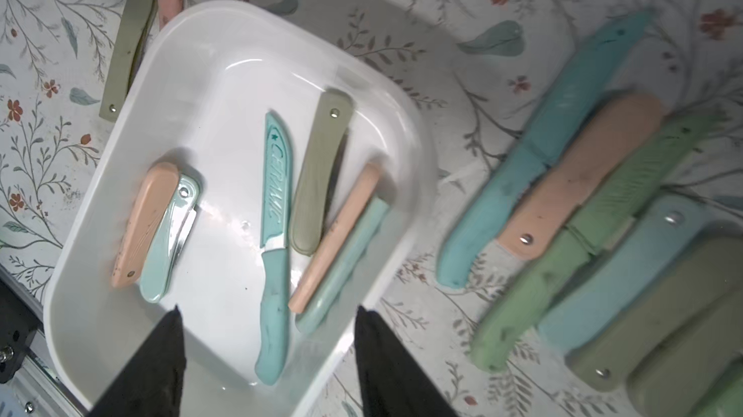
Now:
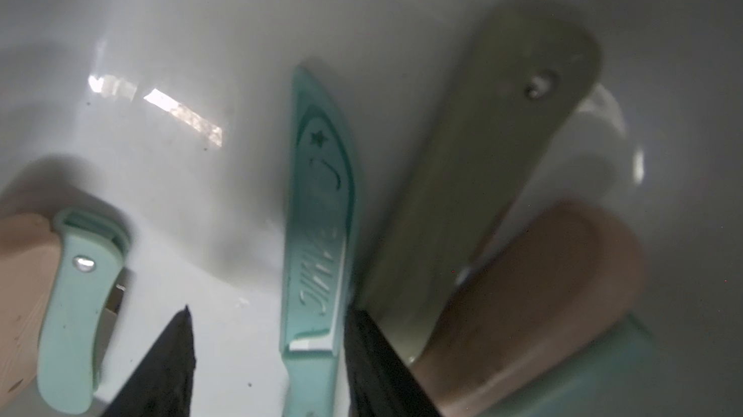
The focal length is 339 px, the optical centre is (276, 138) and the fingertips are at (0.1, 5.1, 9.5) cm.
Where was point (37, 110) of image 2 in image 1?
[181, 125]
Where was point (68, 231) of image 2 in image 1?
[183, 175]
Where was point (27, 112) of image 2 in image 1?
[177, 124]
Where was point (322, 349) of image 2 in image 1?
[279, 248]
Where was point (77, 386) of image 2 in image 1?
[156, 289]
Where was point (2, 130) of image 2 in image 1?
[168, 128]
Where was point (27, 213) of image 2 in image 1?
[170, 163]
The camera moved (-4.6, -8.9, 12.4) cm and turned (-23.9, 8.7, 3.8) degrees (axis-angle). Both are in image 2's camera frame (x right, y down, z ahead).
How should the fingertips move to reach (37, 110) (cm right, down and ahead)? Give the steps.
Match in image 1: (181, 125)
Lens distortion: small
Corrected for the turn = (181, 125) rotated by (23.9, -8.7, -3.8) degrees = (101, -24)
Disparity in y = -24 − 110 = -134 px
Pixels from centre = -24 − 138 = -162 px
Depth = (focal length × move down − pixels from centre × move ahead) ÷ disparity = (339 × (-8.9) − (-162) × 12.4) ÷ (-134) = (-3017.1 − (-2008.8)) ÷ (-134) = -1008.3 ÷ (-134) = 7.5 cm
Right of the camera = (x − centre x) × depth ÷ focal length = (37 − 276) × 7.5 ÷ 339 = -5.3 cm
Down from the camera = (y − centre y) × depth ÷ focal length = (110 − 138) × 7.5 ÷ 339 = -0.6 cm
From the fingertips = (right, down, depth) − fingertips = (-5.3, -0.6, 7.5) − (0.1, 5.1, 9.5) = (-5.4, -5.7, -2.0) cm
Between the fingers? no
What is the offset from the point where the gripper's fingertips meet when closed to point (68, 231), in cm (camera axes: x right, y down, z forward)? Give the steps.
Match in image 1: (183, 175)
Lens distortion: small
Corrected for the turn = (183, 175) rotated by (23.9, -8.7, -3.8) degrees = (117, 37)
Disparity in y = 37 − 231 = -194 px
Pixels from centre = 37 − 138 = -101 px
Depth = (focal length × move down − pixels from centre × move ahead) ÷ disparity = (339 × (-8.9) − (-101) × 12.4) ÷ (-194) = (-3017.1 − (-1252.4)) ÷ (-194) = -1764.7 ÷ (-194) = 9.1 cm
Right of the camera ≈ -5.6 cm
Down from the camera ≈ 2.3 cm
From the fingertips = (right, down, depth) − fingertips = (-5.6, 2.3, 9.1) − (0.1, 5.1, 9.5) = (-5.7, -2.8, -0.4) cm
Between the fingers? no
